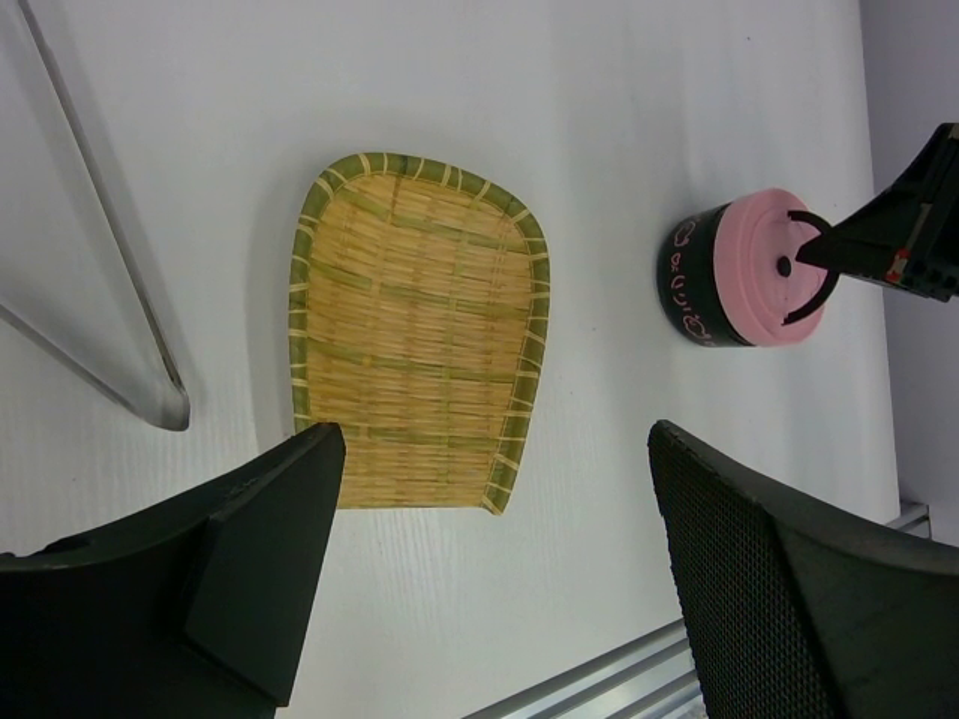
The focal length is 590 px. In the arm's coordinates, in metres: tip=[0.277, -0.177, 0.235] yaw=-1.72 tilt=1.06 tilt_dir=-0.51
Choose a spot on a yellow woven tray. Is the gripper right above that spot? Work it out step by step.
Yellow woven tray: at (421, 265)
Where the gripper would land: (293, 423)
Error right in the picture ≈ 0.074 m
Error up in the picture ≈ 0.099 m
Picture right, in the arm's axes = (cos(yaw), sin(yaw)) = (cos(-1.72), sin(-1.72)) = (-0.149, -0.989)
Picture up, in the arm's axes = (-sin(yaw), cos(yaw)) = (0.989, -0.149)
Move = error right · picture right + error up · picture up = 0.074 · (-0.149, -0.989) + 0.099 · (0.989, -0.149) = (0.087, -0.088) m
Goal = tip + move = (0.277, -0.177) + (0.087, -0.088) = (0.364, -0.265) m
Length of the move = √(0.087² + (-0.088)²) = 0.124 m
Lined up (within 0.02 m)? 0.124 ≥ 0.02, so no
